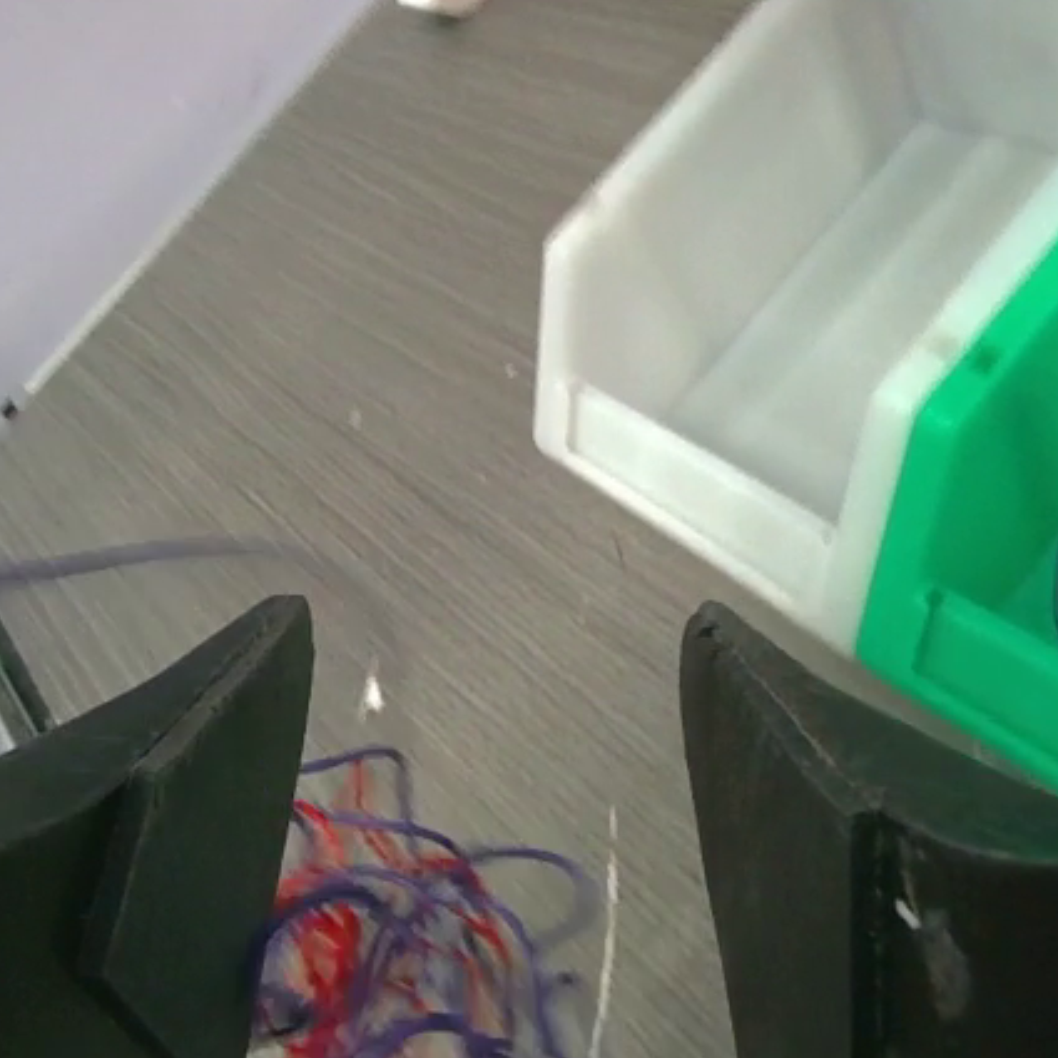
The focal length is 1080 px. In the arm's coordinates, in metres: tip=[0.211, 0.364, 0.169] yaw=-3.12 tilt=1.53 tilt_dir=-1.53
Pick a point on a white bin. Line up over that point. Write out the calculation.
White bin: at (835, 205)
Spot straight below the gripper: (801, 908)
Offset right in the image: about 0.053 m
Offset up in the image: about 0.211 m
Image right, in the arm's axes = (cos(yaw), sin(yaw)) = (cos(-3.12), sin(-3.12)) = (-1.000, -0.022)
Image up, in the arm's axes = (-sin(yaw), cos(yaw)) = (0.022, -1.000)
Move = offset right * image right + offset up * image up = 0.053 * (-1.000, -0.022) + 0.211 * (0.022, -1.000) = (-0.048, -0.212) m
New position = tip + move = (0.211, 0.364) + (-0.048, -0.212) = (0.163, 0.152) m
Distance to move = sqrt((-0.048)^2 + (-0.212)^2) = 0.217 m
Lined up to begin with (within 0.02 m)? 0.217 >= 0.02, so no
